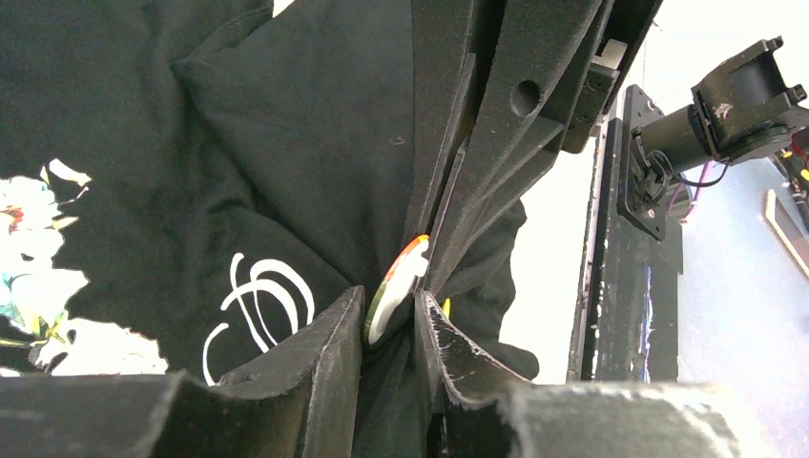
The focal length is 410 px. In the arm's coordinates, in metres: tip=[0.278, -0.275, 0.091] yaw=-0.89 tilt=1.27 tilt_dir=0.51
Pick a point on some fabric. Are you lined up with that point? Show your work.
Fabric: pixel (206, 119)
Spot straight below the gripper: (389, 298)
Error right in the image ≈ -0.071 m
Error up in the image ≈ 0.091 m
Image right, in the arm's axes = (cos(yaw), sin(yaw)) = (cos(-0.89), sin(-0.89)) = (0.629, -0.777)
Image up, in the arm's axes = (-sin(yaw), cos(yaw)) = (0.777, 0.629)
Move = error right · image right + error up · image up = -0.071 · (0.629, -0.777) + 0.091 · (0.777, 0.629) = (0.026, 0.112) m
Target = tip + move = (0.278, -0.275) + (0.026, 0.112) = (0.304, -0.163) m
Distance to move = √(0.026² + 0.112²) = 0.115 m
Lined up (within 0.02 m)? 0.115 ≥ 0.02, so no
